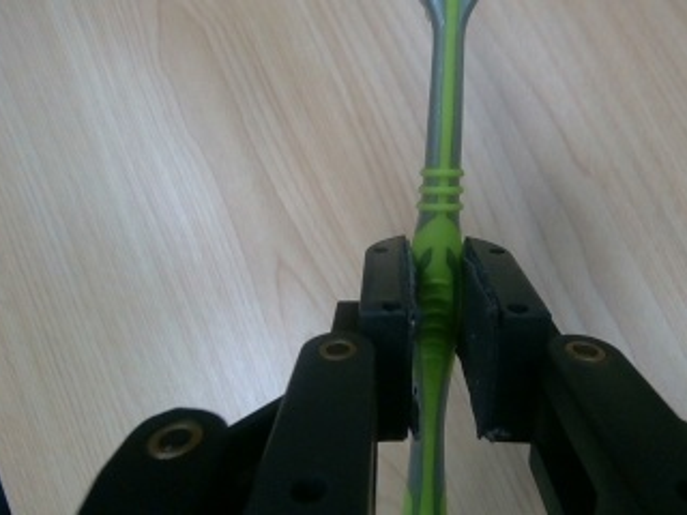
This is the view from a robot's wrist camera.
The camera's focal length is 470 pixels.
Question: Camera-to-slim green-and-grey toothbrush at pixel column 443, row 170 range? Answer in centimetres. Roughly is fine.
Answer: Approximately 10cm

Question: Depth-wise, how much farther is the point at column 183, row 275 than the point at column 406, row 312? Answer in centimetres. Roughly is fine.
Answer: Approximately 11cm

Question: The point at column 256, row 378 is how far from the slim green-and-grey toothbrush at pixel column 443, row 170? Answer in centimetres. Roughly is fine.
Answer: Approximately 12cm

